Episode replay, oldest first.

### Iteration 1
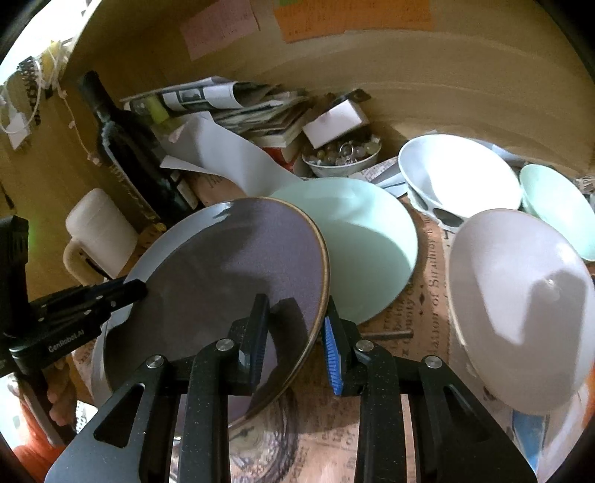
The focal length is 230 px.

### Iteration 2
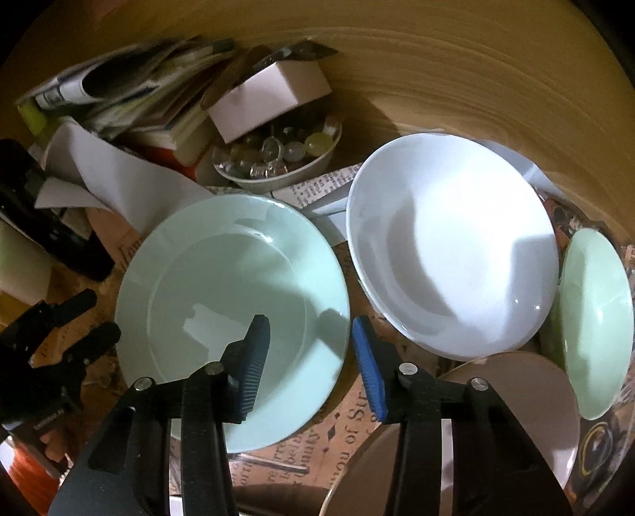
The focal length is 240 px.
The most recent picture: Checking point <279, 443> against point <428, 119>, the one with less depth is point <279, 443>.
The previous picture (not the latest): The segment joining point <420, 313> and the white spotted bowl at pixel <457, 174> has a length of 19 cm.
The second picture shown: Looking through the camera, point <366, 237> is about 13 cm away.
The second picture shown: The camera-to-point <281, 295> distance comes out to 16 cm.
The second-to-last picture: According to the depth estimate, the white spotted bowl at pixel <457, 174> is 22 cm from the camera.
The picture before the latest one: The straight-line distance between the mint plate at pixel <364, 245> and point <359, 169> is 10 cm.
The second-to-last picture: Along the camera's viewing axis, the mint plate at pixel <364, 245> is 21 cm out.
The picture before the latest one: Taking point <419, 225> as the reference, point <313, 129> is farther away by 5 cm.
